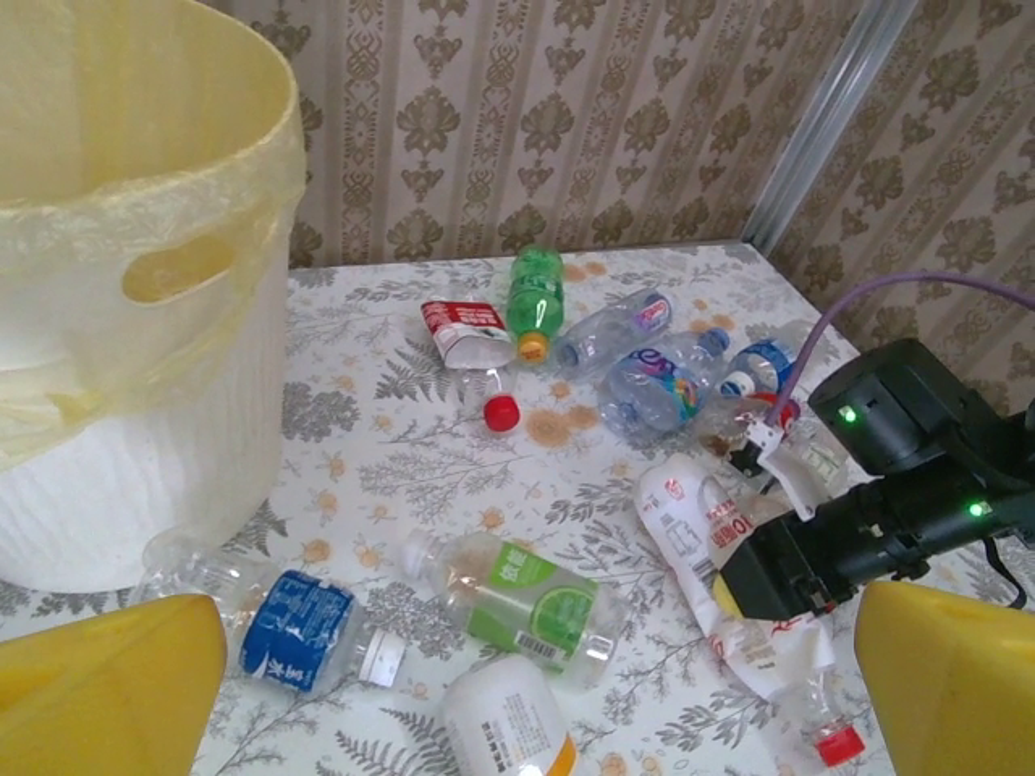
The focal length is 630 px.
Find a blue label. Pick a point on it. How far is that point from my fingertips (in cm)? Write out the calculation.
Where the fingertips would meet: pixel (535, 619), depth ≈ 9.4 cm
Blue label: pixel (303, 613), depth ≈ 37.2 cm
Forward = object depth - fingertip depth = 37.2 - 9.4 = 27.8 cm
Right of the fingertips ≈ -13.2 cm
Down from the fingertips ≈ 9.9 cm
Total distance = √(forward² + right² + down²) = √(27.8² + (-13.2)² + 9.9²) = 32.3 cm
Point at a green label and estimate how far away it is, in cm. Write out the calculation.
Pixel: (534, 605)
Edge pixels: (485, 586), (583, 629)
Apparent size = √((583 - 485)² + (629 - 586)²) = 107 px
True size ≈ 7.0 cm
Depth = focal length · true size / apparent size = 630 · 7.0 / 107 = 41.2 cm
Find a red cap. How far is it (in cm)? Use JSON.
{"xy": [502, 413], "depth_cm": 55.6}
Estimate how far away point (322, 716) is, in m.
0.392
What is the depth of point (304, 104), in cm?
57.9
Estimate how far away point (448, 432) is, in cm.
57.4
